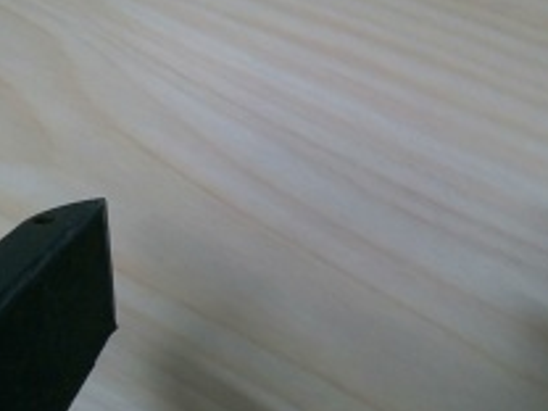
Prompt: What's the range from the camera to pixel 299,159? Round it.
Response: ~13 cm

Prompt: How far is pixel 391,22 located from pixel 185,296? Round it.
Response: ~8 cm

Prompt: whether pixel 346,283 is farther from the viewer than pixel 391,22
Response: no

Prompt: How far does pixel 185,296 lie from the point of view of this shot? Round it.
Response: ~12 cm

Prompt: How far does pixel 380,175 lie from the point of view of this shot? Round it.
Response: ~13 cm

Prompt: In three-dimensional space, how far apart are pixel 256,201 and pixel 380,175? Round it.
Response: ~3 cm

